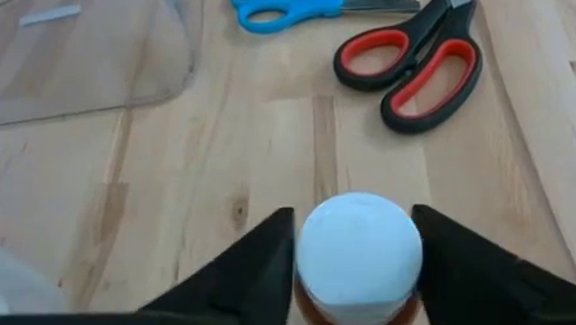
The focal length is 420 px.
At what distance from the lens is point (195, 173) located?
22.3cm

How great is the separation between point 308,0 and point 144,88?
0.373 ft

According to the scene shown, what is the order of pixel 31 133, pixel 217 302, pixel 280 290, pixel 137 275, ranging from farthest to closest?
pixel 31 133 → pixel 137 275 → pixel 280 290 → pixel 217 302

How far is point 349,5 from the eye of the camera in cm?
26.1

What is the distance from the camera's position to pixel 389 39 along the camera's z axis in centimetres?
23.9

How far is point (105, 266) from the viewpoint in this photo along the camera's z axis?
0.669 ft

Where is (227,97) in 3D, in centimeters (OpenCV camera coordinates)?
(-3.4, -3.7, 24.5)

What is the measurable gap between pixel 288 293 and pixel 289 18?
20.6 cm

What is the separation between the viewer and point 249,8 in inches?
10.78

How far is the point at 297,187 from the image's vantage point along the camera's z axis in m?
0.208

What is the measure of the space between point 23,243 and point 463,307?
0.712 feet

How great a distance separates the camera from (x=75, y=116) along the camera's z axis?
25.8 centimetres

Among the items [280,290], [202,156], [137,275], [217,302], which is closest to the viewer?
[217,302]

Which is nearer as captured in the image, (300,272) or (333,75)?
(300,272)

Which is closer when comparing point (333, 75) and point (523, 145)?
point (523, 145)

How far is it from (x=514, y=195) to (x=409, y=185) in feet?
0.159

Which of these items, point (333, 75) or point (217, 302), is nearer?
point (217, 302)

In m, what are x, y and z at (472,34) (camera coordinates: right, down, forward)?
(0.109, -0.076, 0.240)

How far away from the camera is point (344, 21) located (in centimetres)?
26.2

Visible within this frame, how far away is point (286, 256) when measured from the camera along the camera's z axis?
0.088 m

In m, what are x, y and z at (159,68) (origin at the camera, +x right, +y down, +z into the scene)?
(-0.069, -0.050, 0.232)

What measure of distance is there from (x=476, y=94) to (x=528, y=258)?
0.091m

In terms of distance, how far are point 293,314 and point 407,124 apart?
106 millimetres
